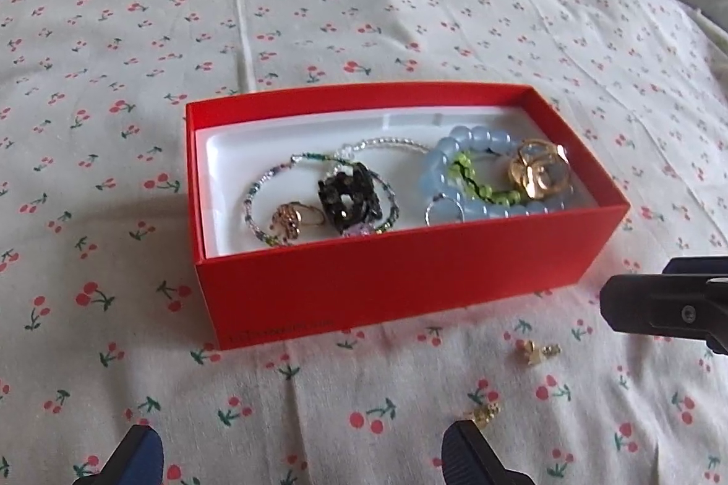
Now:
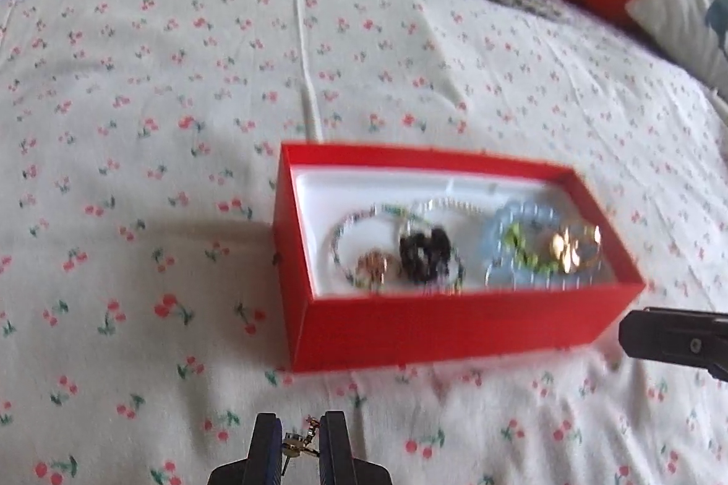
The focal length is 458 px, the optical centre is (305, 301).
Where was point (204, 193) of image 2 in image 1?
[132, 173]
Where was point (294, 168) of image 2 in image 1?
[202, 129]
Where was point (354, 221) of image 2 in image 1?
[272, 175]
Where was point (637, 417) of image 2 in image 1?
[638, 364]
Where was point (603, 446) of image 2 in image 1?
[598, 401]
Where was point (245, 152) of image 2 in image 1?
[175, 126]
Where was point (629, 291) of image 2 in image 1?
[612, 213]
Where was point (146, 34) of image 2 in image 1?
[81, 29]
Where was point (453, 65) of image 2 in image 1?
[401, 7]
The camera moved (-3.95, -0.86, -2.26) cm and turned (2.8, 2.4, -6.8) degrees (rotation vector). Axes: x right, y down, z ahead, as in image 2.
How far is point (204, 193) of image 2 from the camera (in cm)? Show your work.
Match in image 1: (132, 173)
Lens distortion: too large to triangulate
Depth ≈ 25.6 cm
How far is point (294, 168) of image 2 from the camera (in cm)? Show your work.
Match in image 1: (202, 129)
Lens distortion: too large to triangulate
Depth ≈ 21.8 cm
